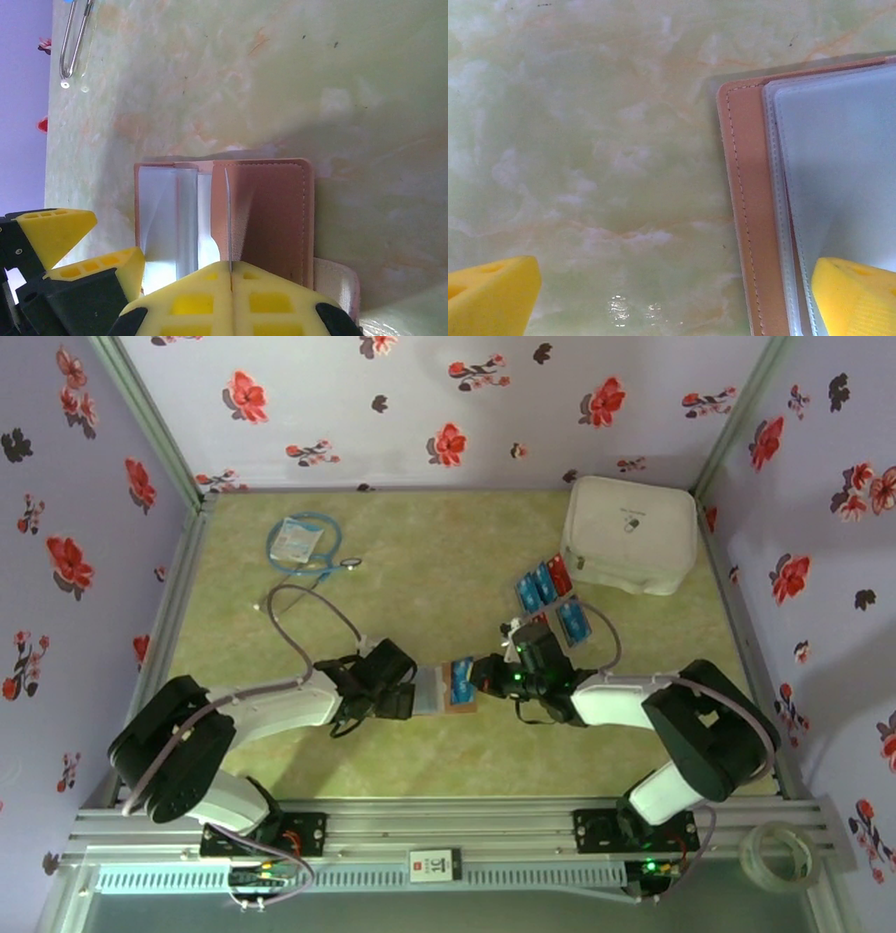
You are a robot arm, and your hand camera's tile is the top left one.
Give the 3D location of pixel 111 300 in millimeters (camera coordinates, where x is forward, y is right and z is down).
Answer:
(164, -70, 80)

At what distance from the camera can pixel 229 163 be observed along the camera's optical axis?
144 millimetres

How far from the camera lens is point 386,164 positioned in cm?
9.5

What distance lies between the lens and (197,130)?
0.18m

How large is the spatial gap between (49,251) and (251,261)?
0.21 m

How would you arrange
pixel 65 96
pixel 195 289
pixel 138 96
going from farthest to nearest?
pixel 65 96 → pixel 138 96 → pixel 195 289

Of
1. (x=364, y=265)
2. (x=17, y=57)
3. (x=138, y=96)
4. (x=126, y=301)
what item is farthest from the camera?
(x=17, y=57)

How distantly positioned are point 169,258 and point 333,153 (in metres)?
0.13

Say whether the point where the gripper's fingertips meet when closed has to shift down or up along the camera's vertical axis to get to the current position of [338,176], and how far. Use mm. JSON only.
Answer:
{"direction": "up", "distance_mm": 33}

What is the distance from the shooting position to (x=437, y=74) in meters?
0.09

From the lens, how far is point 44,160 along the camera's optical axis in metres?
0.60

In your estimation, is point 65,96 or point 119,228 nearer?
point 119,228

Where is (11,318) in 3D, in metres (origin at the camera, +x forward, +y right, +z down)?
(0.156, -0.124, 0.086)

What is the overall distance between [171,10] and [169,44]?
0.03 meters

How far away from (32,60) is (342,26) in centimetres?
68.6

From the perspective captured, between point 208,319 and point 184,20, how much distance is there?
19.3cm

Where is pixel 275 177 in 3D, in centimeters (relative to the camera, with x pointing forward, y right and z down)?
(12.2, 2.2, 0.4)

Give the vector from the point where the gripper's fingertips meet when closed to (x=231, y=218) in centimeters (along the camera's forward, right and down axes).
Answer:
(4.6, 0.1, -1.1)

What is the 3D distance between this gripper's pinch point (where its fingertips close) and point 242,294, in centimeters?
2.5

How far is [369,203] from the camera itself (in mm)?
99

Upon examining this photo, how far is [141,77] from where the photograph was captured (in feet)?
0.78

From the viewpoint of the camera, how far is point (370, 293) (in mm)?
98

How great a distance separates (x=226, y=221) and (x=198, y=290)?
0.231ft

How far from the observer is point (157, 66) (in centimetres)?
21.7

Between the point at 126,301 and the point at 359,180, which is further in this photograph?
the point at 126,301

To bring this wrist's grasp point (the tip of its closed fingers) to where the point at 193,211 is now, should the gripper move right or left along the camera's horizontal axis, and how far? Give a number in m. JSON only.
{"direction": "left", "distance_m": 0.021}
